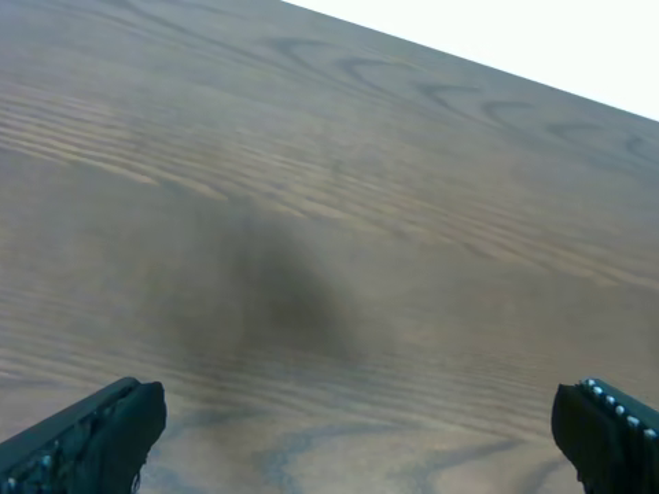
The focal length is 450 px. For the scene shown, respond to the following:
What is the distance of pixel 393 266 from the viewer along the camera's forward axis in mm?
425

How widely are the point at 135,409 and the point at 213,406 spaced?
25.0 cm

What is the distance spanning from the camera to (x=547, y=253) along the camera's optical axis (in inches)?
18.95

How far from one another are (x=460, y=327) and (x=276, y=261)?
18.0 cm

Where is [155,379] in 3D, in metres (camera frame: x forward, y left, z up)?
(0.329, 0.124, -0.095)

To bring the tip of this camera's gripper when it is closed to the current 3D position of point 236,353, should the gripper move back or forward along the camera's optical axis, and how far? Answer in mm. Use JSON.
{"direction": "forward", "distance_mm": 257}

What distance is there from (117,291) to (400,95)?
0.397m

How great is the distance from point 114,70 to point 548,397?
0.534m

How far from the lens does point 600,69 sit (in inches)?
24.66

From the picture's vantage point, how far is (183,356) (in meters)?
0.342

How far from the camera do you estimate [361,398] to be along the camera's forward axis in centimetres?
35.4

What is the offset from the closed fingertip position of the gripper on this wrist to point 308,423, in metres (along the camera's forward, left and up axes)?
(0.241, 0.022, -0.099)

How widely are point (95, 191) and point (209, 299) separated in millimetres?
140

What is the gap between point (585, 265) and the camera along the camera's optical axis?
1.593ft

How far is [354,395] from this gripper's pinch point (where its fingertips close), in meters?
0.273

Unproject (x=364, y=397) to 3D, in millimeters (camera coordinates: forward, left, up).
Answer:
(355, -28, -120)

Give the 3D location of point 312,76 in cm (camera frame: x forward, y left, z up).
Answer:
(53.9, 2.0, 20.6)

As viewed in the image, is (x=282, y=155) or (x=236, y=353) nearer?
(x=236, y=353)

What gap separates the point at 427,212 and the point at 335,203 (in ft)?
0.332

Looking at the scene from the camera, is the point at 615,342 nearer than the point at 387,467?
No

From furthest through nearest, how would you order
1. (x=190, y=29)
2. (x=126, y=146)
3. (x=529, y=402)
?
1. (x=190, y=29)
2. (x=126, y=146)
3. (x=529, y=402)

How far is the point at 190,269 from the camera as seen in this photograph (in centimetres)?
37.9

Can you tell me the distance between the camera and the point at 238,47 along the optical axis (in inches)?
21.09

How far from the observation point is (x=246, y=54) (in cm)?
53.3

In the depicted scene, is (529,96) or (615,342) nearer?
(615,342)

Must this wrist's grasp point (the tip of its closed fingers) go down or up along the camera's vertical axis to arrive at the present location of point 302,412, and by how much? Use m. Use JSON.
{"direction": "down", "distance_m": 0.092}

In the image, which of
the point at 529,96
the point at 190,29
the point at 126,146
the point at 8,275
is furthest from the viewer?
the point at 529,96
